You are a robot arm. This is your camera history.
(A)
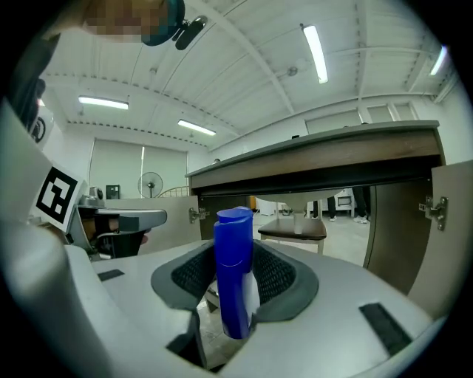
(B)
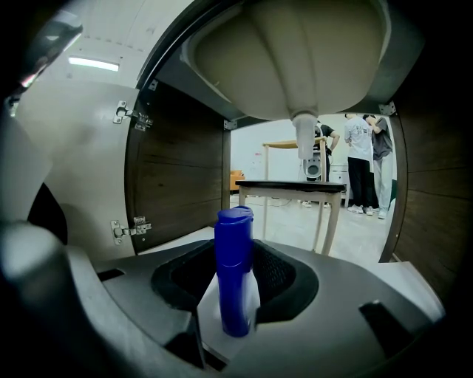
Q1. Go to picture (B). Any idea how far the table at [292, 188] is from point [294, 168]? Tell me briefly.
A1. They're about 8.0 feet apart.

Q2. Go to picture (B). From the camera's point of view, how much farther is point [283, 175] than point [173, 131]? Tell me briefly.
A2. by 7.4 feet

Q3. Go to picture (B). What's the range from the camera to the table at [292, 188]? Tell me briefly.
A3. It's about 1.0 feet away.

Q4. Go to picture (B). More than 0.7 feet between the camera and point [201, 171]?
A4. yes

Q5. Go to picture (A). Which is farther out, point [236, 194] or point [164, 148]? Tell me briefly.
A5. Point [164, 148] is the more distant one.

